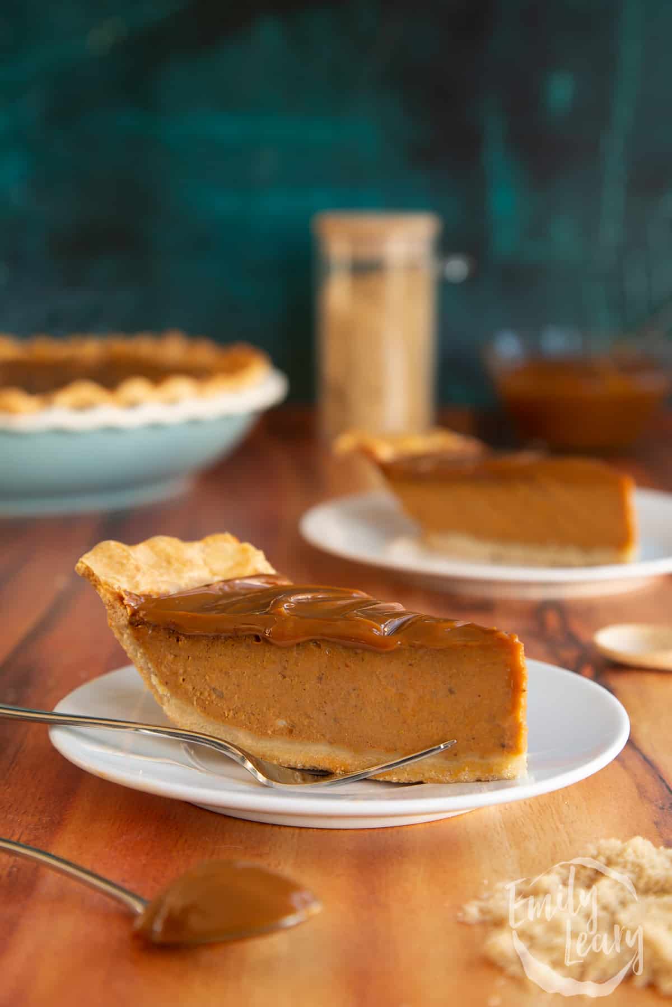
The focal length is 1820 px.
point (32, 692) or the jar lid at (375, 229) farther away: the jar lid at (375, 229)
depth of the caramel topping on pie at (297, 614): 58.6 cm
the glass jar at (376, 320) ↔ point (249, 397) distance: 21.1 cm
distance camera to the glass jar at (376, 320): 123.4 cm
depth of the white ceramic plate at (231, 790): 55.5 cm
